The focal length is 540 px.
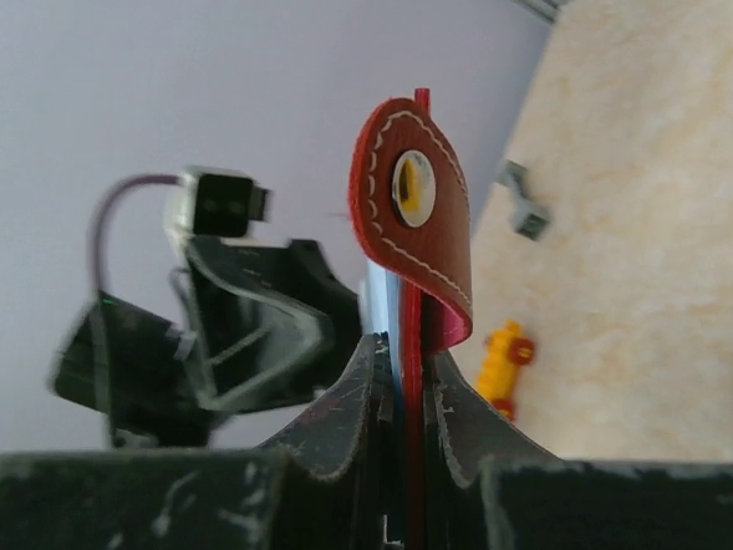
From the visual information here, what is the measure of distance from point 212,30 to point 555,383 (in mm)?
616

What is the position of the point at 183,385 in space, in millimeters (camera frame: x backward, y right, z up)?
(-364, -118, -72)

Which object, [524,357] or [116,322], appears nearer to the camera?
[116,322]

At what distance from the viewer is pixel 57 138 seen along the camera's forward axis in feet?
2.28

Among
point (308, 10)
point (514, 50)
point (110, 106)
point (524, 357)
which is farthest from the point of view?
point (514, 50)

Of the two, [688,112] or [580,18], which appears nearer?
[688,112]

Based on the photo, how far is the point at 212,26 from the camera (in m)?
0.73

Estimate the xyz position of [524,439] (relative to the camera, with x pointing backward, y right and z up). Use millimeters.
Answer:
(-77, 23, -24)

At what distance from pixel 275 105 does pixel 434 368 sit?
2.303 ft

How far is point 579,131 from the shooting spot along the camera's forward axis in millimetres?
602

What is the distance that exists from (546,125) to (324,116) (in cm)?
30.8

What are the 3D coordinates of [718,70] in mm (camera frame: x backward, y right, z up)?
(-425, 299, 174)

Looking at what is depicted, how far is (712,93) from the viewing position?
421 mm

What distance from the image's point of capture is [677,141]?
0.44 m

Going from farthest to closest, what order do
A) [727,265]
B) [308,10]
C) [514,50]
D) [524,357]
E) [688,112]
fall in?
[514,50] > [308,10] > [524,357] > [688,112] > [727,265]

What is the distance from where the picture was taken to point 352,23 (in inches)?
30.27

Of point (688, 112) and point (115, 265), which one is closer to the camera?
point (688, 112)

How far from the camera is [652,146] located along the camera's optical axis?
469mm

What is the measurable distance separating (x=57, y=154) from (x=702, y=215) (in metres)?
0.71

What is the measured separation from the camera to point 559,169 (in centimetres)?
61.3

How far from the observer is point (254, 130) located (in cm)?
74.8

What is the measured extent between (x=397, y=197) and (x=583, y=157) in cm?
54.2

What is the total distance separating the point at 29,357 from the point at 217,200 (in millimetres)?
500
